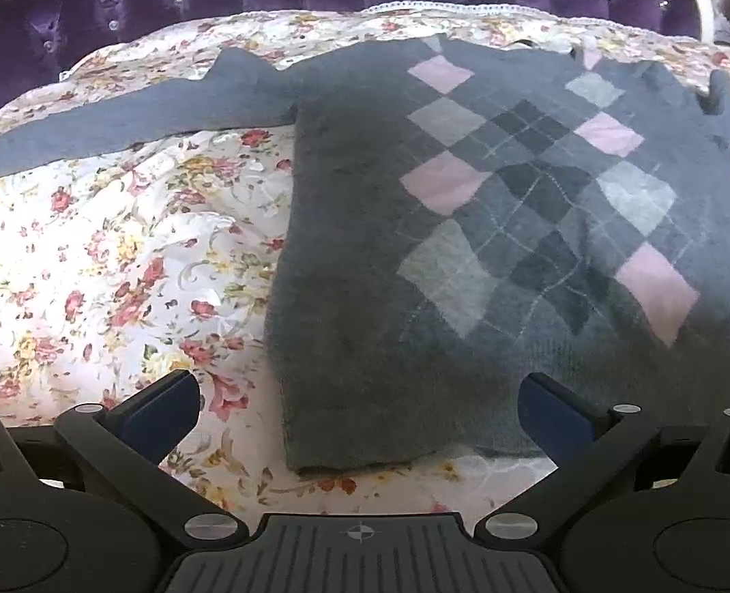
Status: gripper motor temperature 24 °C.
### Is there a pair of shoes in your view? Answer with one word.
No

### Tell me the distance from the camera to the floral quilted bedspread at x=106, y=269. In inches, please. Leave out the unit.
13.3

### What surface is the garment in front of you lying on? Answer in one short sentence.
It is lying on a floral-patterned bedspread.

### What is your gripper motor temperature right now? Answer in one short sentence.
My gripper motor temperature is 24 °C.

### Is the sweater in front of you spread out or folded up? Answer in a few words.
Spread out flat

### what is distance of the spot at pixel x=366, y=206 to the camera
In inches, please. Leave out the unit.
12.6

